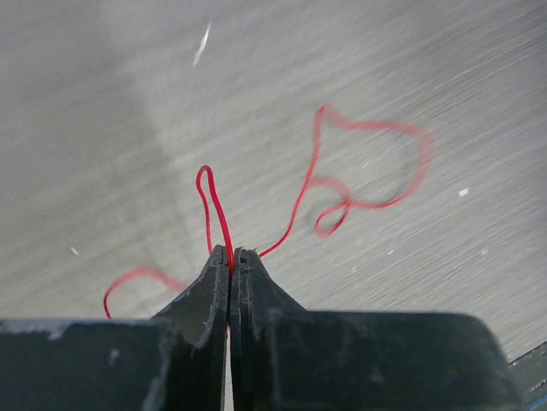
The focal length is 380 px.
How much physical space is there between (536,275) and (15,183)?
44.4cm

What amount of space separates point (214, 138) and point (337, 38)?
111 mm

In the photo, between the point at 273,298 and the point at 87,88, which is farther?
the point at 87,88

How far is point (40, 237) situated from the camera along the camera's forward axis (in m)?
0.235

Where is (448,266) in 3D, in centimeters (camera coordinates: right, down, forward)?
(15.2, 5.3, 34.0)

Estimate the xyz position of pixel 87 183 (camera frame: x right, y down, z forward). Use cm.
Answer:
(-12.1, -1.4, 23.8)

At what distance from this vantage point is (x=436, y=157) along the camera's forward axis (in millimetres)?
314

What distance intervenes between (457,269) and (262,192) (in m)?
0.194

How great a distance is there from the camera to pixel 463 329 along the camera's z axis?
3.5cm

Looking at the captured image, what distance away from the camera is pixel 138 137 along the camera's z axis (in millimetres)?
242

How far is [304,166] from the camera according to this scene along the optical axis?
281mm

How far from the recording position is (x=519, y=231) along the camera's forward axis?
356 mm

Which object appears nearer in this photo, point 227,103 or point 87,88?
point 87,88

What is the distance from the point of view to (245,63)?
0.253 meters

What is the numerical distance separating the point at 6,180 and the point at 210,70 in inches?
5.79

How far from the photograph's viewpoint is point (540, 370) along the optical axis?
0.402m

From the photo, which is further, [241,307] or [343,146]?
[343,146]

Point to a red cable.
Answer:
(218,207)
